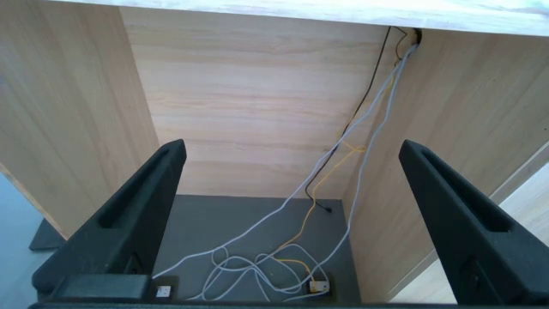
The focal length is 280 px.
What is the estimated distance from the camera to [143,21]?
29.05 inches

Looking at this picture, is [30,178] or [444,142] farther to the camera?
[444,142]

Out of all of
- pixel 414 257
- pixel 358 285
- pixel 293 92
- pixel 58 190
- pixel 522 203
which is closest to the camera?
pixel 522 203

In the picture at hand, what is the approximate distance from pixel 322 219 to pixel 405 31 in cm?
74.1

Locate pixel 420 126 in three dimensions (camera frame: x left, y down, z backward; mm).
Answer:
(-352, -86, -718)

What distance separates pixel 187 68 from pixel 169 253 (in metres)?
0.66

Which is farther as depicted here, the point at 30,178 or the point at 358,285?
the point at 358,285

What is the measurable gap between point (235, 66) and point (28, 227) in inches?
37.08

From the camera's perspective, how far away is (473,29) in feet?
0.83

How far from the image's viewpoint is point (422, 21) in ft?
0.84

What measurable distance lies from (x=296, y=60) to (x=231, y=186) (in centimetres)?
60.2

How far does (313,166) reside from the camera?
44.39 inches

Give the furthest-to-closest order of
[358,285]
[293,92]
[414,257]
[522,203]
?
1. [358,285]
2. [293,92]
3. [414,257]
4. [522,203]

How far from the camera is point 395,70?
2.647 ft

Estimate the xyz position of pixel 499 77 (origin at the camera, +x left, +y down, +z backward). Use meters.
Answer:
(-0.378, -0.144, -0.502)

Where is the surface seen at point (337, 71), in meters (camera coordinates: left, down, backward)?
(-0.175, -0.259, -0.840)

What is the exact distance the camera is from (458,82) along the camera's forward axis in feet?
1.96

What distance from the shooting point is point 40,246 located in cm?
101.4

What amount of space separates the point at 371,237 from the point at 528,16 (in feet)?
2.70

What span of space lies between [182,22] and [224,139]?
0.40m

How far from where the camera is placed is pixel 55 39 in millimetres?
518

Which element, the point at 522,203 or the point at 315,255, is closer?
the point at 522,203

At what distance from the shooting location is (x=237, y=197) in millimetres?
1242
